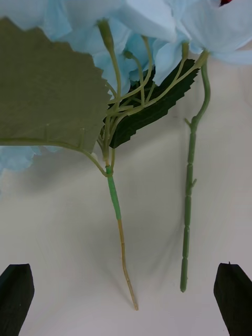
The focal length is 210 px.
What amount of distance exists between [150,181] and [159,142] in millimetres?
38

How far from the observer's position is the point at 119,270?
0.209m

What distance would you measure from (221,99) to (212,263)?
184mm

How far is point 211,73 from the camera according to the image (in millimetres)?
189

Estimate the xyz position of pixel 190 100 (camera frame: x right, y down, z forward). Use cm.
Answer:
(6.1, -6.2, 18.9)

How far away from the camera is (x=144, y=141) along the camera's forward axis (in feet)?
0.611

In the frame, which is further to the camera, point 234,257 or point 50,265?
point 234,257

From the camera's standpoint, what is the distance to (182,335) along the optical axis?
0.254 meters

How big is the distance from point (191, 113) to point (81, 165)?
11.2 centimetres

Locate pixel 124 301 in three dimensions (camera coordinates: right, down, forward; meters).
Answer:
(0.000, 0.143, 0.220)

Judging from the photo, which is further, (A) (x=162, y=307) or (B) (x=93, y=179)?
(A) (x=162, y=307)

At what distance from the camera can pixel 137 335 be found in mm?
235

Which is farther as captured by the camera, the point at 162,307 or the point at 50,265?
the point at 162,307

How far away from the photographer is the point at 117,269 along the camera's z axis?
0.684 ft

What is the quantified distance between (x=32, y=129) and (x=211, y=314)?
1.003ft

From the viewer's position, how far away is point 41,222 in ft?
0.586

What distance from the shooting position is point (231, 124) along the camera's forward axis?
0.674 feet
